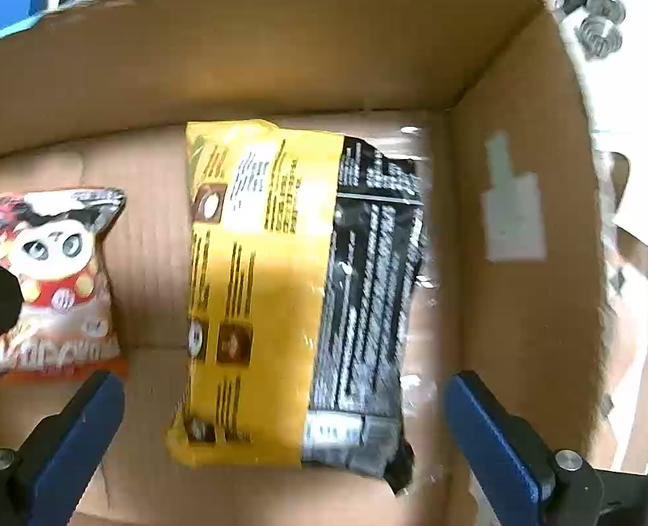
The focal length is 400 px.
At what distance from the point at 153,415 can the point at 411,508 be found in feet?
0.527

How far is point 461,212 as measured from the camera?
20.0cm

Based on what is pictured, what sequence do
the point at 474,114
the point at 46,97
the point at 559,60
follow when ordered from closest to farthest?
the point at 559,60 → the point at 46,97 → the point at 474,114

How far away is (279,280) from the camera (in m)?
0.163

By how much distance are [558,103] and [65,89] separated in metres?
0.200

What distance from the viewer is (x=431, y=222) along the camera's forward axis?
0.203m

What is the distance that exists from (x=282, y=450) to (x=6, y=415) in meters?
0.195

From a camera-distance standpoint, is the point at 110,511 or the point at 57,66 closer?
the point at 57,66

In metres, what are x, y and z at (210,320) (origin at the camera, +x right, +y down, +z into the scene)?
(-0.047, 0.025, 0.164)

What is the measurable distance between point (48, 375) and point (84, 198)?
9.7cm

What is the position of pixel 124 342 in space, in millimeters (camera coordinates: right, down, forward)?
(-108, 44, 198)

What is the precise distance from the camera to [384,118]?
202 millimetres

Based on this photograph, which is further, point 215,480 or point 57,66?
point 215,480

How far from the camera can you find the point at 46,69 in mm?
121

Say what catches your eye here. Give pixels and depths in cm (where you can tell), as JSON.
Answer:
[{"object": "yellow pack", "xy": [292, 299], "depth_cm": 16.4}, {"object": "panda bag", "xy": [55, 273], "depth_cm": 17.0}, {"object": "box", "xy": [219, 38]}]

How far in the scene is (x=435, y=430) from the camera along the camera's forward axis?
202 millimetres

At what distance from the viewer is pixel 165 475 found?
203 mm

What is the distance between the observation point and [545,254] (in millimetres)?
136
